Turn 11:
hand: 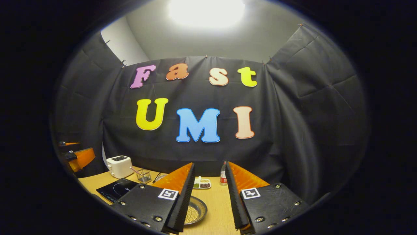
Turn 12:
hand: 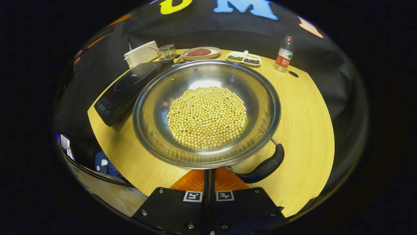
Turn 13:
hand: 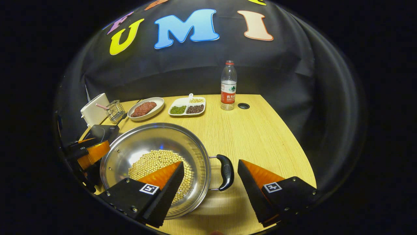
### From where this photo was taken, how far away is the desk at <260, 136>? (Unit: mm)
295 millimetres

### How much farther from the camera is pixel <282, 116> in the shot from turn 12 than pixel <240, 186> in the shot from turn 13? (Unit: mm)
41 millimetres

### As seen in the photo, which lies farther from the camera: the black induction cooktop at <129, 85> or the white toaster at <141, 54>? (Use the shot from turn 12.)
The white toaster

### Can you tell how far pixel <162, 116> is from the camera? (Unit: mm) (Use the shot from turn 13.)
423 millimetres

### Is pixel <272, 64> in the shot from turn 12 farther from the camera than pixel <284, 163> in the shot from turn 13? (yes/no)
Yes

